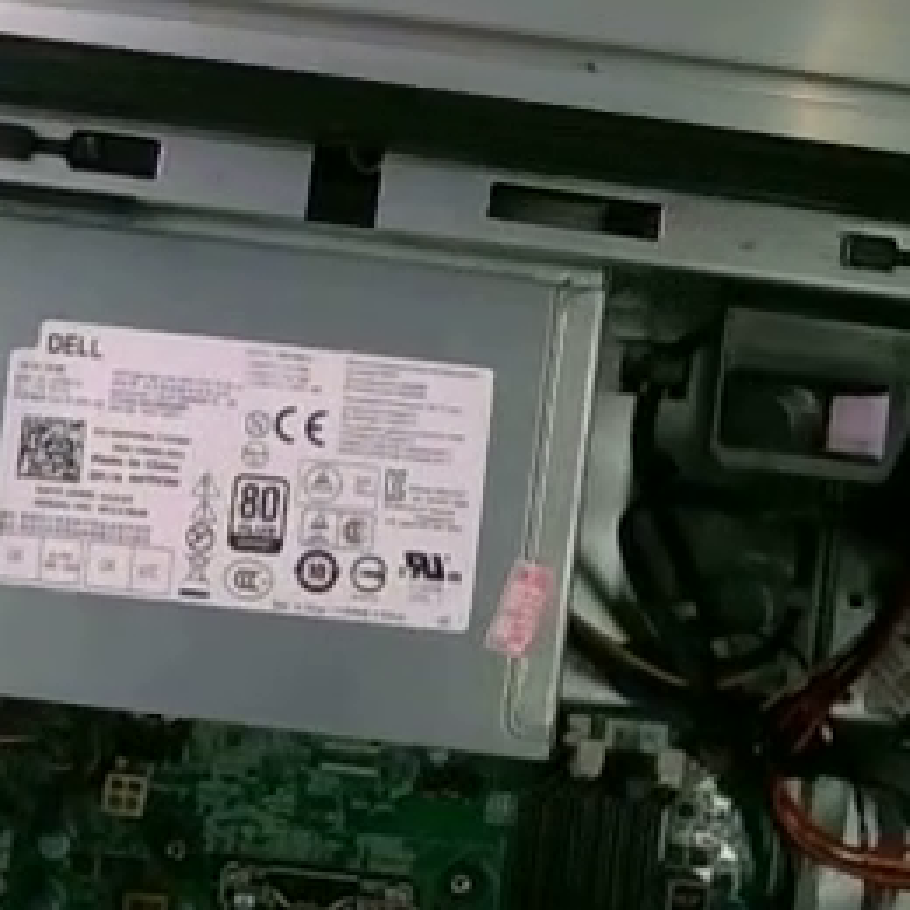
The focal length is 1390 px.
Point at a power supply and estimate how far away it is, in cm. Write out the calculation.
Location: (176, 470)
Edges: (141, 705), (199, 225)
Span in the image = sqrt((199 - 141)^2 + (705 - 225)^2) = 483 px
Real span: about 7.7 cm
Distance from the camera = focal length * real span / span in the image = 1390 * 7.7 / 483 = 22.2 cm
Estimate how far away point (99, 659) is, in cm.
22.1
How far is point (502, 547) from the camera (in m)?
0.22
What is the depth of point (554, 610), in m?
0.22
